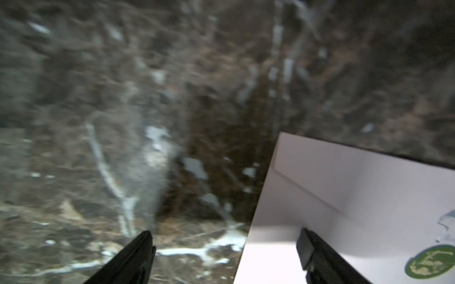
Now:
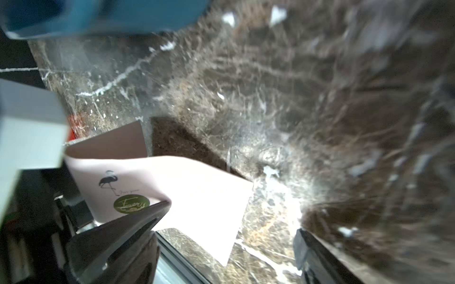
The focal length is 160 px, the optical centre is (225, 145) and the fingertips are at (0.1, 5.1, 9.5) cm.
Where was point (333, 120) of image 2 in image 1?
[206, 38]
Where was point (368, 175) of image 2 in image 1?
[253, 98]
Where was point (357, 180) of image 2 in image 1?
[246, 109]
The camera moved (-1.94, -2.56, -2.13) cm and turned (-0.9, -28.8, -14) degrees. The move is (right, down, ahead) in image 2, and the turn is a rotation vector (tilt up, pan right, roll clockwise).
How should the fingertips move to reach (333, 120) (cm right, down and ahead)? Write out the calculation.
In image 1: (206, 38)
Lens distortion: small
Without the rotation = (206, 38) rotated by (0.9, 28.8, 14) degrees = (321, 30)
Parallax in y = 30 - 120 = -90 px
Pixels from centre = 30 - 145 = -115 px
Depth = (focal length * move down - pixels from centre * move ahead) / parallax = (160 * (-2.56) - (-115) * (-2.13)) / (-90) = (-409.6 - 244.95) / (-90) = -654.55 / (-90) = 7.3 cm
Right of the camera = (x - centre x) * depth / focal length = (333 - 225) * 7.3 / 160 = 4.9 cm
Down from the camera = (y - centre y) * depth / focal length = (120 - 145) * 7.3 / 160 = -1.1 cm
Offset = (right, down, depth) - fingertips = (4.9, -1.1, 7.3) - (0.1, 5.1, 9.5) = (4.8, -6.2, -2.2) cm
Between the fingers? no
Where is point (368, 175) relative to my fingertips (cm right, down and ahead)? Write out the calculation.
In image 1: (253, 98)
Lens distortion: small
Without the rotation = (253, 98) rotated by (0.9, 28.8, 14) degrees = (369, 104)
Parallax in y = 104 - 175 = -71 px
Pixels from centre = 104 - 145 = -41 px
Depth = (focal length * move down - pixels from centre * move ahead) / parallax = (160 * (-2.56) - (-41) * (-2.13)) / (-71) = (-409.6 - 87.33) / (-71) = -496.93 / (-71) = 7.0 cm
Right of the camera = (x - centre x) * depth / focal length = (368 - 225) * 7.0 / 160 = 6.3 cm
Down from the camera = (y - centre y) * depth / focal length = (175 - 145) * 7.0 / 160 = 1.3 cm
Offset = (right, down, depth) - fingertips = (6.3, 1.3, 7.0) - (0.1, 5.1, 9.5) = (6.2, -3.8, -2.5) cm
Between the fingers? no
